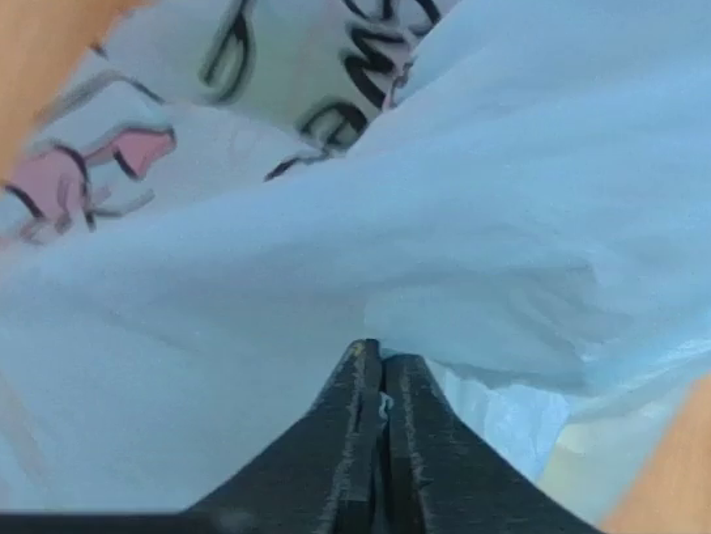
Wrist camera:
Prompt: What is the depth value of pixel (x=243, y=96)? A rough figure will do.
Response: roughly 280 mm

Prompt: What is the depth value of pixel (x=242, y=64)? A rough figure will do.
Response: roughly 280 mm

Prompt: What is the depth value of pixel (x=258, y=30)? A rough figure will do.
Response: roughly 279 mm

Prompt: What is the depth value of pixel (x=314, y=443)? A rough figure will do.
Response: roughly 99 mm

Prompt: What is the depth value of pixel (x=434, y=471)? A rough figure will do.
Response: roughly 91 mm

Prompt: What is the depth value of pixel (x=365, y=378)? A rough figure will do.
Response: roughly 125 mm

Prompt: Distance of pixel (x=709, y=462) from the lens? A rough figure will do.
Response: roughly 367 mm

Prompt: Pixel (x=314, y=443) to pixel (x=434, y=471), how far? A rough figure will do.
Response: roughly 16 mm

